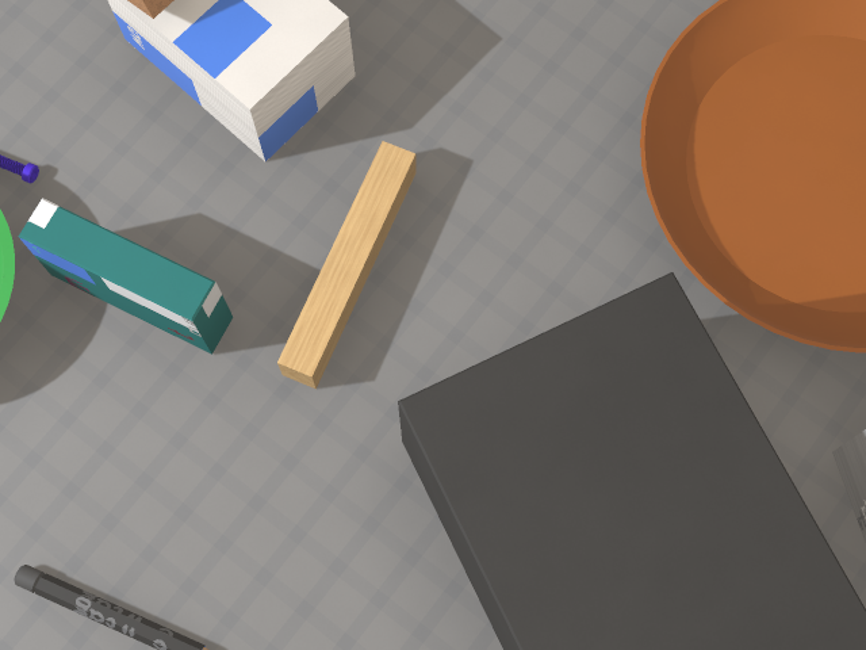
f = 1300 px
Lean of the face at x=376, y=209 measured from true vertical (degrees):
90°
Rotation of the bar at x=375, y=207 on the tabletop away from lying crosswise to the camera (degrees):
67°
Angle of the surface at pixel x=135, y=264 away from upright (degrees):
90°
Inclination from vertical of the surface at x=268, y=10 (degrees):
90°
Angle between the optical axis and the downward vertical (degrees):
17°
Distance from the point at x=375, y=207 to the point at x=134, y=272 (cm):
9.6 centimetres
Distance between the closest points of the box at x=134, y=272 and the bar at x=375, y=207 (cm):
2.7 centimetres
